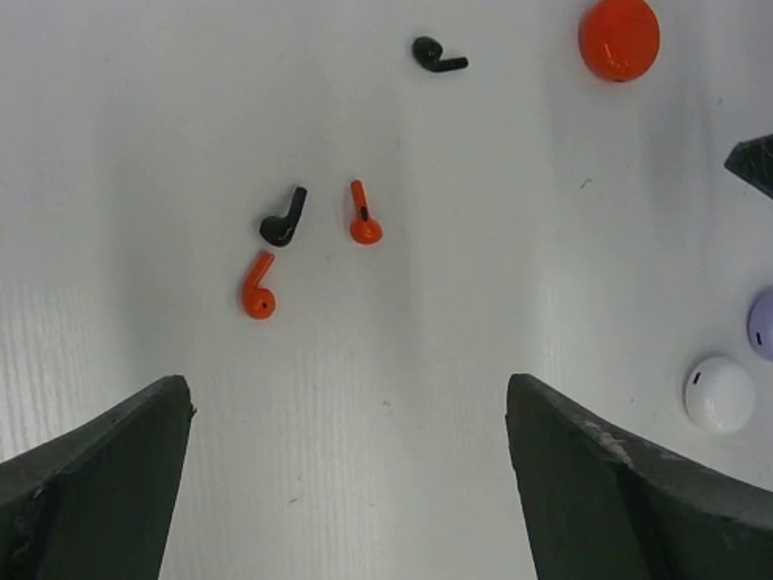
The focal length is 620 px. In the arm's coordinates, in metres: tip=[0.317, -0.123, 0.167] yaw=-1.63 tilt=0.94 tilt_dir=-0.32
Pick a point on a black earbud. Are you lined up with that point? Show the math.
Black earbud: pixel (428, 51)
Spot straight below the gripper: (240, 356)
Offset right in the image ~ 0.094 m
Offset up in the image ~ 0.156 m
Image right, in the arm's axes = (cos(yaw), sin(yaw)) = (cos(-1.63), sin(-1.63)) = (-0.059, -0.998)
Image up, in the arm's axes = (-sin(yaw), cos(yaw)) = (0.998, -0.059)
Move = offset right * image right + offset up * image up = 0.094 * (-0.059, -0.998) + 0.156 * (0.998, -0.059) = (0.150, -0.103) m
Target = tip + move = (0.317, -0.123) + (0.150, -0.103) = (0.467, -0.226) m
Length of the move = sqrt(0.150**2 + (-0.103)**2) = 0.182 m
Lined up (within 0.02 m)? 0.182 >= 0.02, so no
